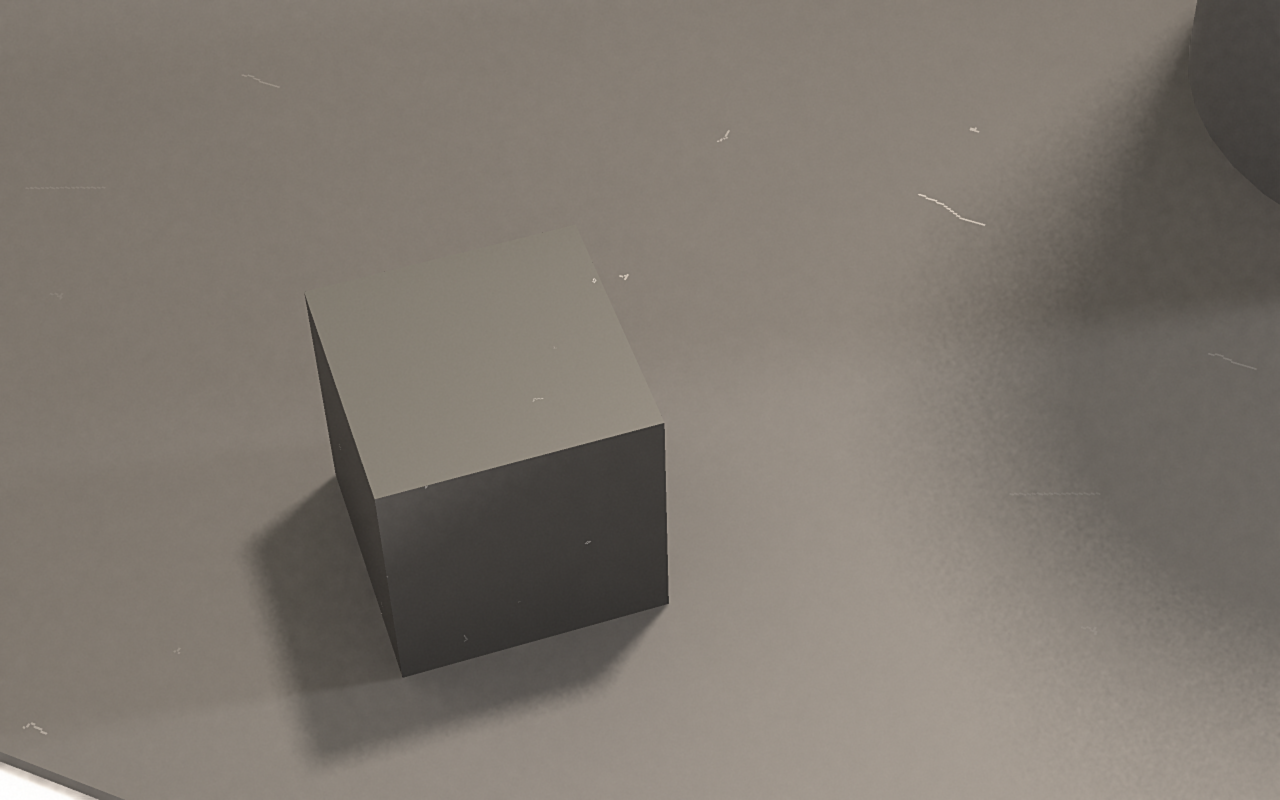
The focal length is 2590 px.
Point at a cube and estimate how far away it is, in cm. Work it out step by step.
Location: (493, 448)
Edge pixels: (446, 257), (552, 635)
Span in pixels = sqrt((552 - 446)^2 + (635 - 257)^2) = 393 px
Actual span: about 5.5 cm
Distance = focal length * actual span / span in pixels = 2590 * 5.5 / 393 = 36.2 cm
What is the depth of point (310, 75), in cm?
44.3
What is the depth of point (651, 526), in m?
0.352
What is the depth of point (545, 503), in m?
0.341
